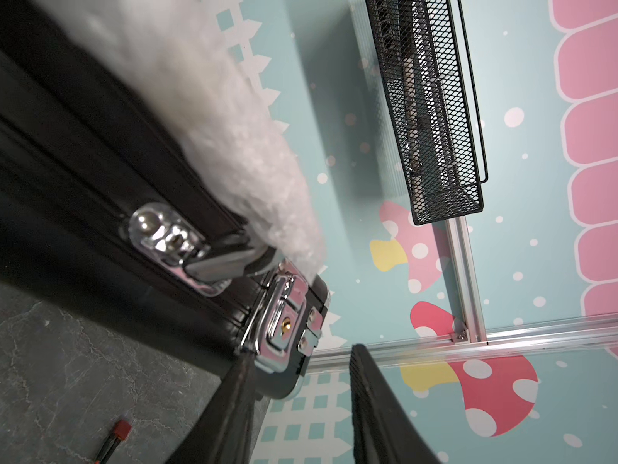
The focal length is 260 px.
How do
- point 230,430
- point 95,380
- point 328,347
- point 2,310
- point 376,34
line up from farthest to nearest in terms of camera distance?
1. point 328,347
2. point 376,34
3. point 95,380
4. point 2,310
5. point 230,430

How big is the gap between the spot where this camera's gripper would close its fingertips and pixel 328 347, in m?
0.61

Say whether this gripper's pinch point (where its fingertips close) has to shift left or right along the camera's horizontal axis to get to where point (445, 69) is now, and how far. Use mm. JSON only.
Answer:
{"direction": "right", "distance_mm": 167}

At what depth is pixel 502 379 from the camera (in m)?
0.50

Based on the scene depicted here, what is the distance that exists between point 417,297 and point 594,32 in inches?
20.22

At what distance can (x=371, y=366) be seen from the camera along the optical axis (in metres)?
0.07

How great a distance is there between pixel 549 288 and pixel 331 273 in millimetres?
434

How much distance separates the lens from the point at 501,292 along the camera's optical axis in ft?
1.82

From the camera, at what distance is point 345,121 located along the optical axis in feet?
1.70

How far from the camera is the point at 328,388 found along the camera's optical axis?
59.8 cm

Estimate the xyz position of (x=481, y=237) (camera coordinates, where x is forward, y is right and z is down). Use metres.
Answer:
(0.537, 0.346, 0.010)

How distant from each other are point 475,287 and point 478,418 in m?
0.21

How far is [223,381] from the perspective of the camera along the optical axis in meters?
0.08

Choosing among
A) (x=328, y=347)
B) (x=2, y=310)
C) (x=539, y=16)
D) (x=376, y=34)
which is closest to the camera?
(x=2, y=310)

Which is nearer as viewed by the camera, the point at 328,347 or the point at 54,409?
the point at 54,409

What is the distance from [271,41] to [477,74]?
38.5 cm

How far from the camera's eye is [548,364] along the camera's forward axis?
0.51 meters

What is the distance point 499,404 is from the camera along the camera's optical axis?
46.5cm

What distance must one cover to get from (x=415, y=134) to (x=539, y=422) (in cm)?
45.7

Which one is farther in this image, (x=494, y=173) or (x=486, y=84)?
(x=494, y=173)

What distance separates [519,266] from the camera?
1.764 ft

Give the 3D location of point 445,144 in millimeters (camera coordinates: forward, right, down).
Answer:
(344, 178, -107)

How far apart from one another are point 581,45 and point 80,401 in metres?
0.80

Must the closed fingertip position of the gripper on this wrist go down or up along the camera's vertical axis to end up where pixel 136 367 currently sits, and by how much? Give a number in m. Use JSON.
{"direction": "down", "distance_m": 0.088}

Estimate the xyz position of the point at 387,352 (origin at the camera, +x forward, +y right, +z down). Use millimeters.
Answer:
(610, 179, 255)

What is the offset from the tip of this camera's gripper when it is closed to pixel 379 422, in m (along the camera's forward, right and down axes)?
(-0.045, 0.017, -0.014)
